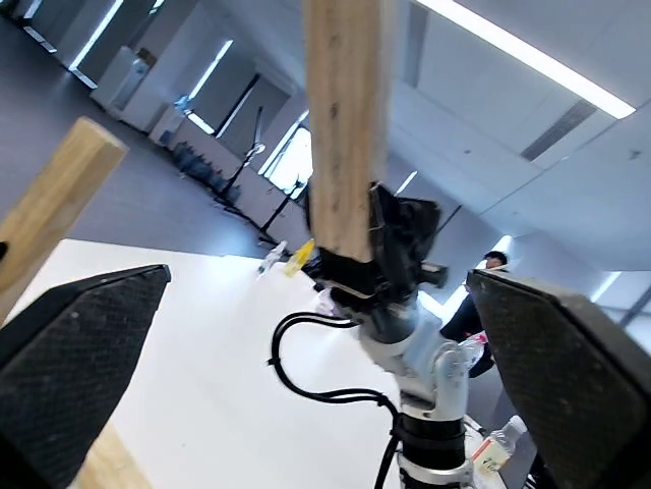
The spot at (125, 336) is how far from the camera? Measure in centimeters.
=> Approx. 7.7cm
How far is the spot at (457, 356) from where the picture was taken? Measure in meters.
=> Approx. 0.308m
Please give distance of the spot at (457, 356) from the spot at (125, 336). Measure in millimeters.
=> Approx. 304mm
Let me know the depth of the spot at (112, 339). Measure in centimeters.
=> Approx. 7.1cm
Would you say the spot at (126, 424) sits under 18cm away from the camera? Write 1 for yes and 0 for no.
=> 0
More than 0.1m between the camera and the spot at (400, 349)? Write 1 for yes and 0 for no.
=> 1
